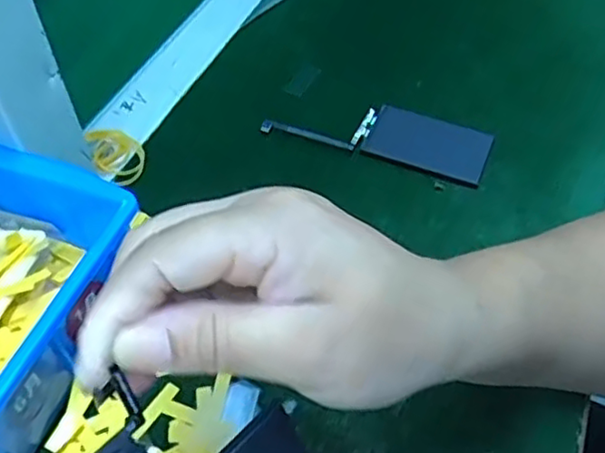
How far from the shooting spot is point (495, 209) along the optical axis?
1.268ft

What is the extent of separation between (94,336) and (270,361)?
0.048m

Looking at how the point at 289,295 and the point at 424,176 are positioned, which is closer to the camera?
the point at 289,295

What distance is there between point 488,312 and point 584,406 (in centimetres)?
13.8

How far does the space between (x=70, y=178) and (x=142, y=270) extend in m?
0.159

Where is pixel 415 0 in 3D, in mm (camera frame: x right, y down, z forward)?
(110, -219, 613)

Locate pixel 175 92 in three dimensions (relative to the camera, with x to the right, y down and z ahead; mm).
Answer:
(-89, -94, 459)

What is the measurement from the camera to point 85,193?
0.320 meters

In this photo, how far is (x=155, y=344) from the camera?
0.185m

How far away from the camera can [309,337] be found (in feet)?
0.589

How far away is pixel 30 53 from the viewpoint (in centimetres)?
31.6

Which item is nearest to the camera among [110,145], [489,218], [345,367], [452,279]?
[345,367]

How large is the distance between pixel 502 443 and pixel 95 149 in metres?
0.295

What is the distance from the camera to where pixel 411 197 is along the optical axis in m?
0.398

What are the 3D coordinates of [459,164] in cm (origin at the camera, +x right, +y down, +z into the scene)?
(10.1, -4.0, 40.7)

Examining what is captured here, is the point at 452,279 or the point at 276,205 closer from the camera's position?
the point at 276,205

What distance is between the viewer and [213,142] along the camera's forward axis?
433 mm

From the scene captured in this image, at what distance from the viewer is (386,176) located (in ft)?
1.342

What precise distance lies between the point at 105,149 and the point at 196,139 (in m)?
0.057

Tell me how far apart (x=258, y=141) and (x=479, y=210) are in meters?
0.150

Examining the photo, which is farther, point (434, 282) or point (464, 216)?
point (464, 216)

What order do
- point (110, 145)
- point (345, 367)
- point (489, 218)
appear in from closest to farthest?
point (345, 367), point (489, 218), point (110, 145)

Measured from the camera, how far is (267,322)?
18.2 centimetres
